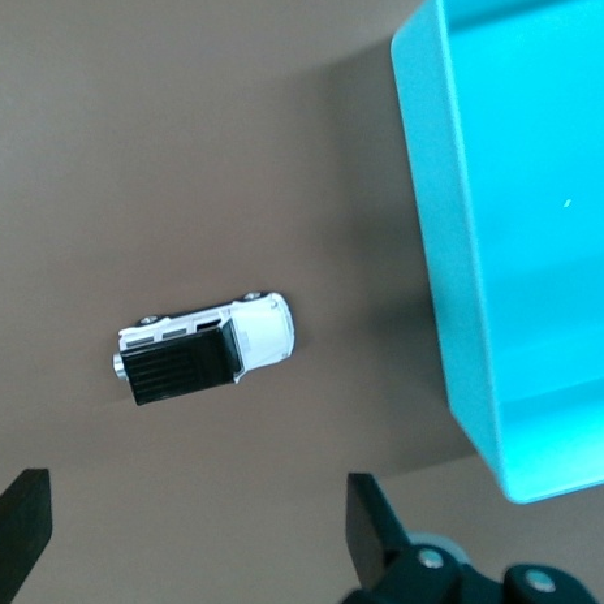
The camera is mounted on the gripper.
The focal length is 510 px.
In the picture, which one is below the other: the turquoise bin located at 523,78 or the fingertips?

the fingertips

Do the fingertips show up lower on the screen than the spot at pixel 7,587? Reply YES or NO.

NO

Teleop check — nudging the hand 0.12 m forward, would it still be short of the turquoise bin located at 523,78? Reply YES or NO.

YES

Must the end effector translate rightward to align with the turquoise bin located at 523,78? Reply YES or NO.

YES

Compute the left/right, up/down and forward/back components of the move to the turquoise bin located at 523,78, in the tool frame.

right 0.216 m; up 0.192 m; forward 0.209 m

